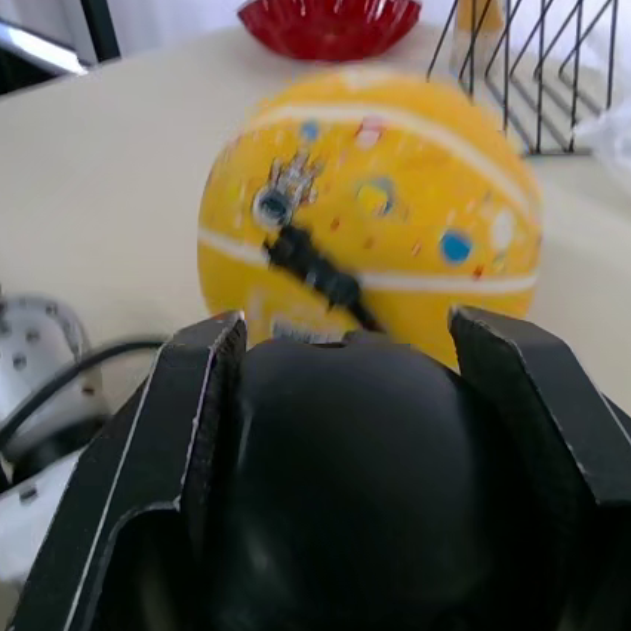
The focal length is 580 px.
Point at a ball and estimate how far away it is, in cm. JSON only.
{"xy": [374, 208], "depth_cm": 24.0}
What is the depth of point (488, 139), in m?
0.259
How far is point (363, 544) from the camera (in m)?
0.061
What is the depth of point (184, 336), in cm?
8.0
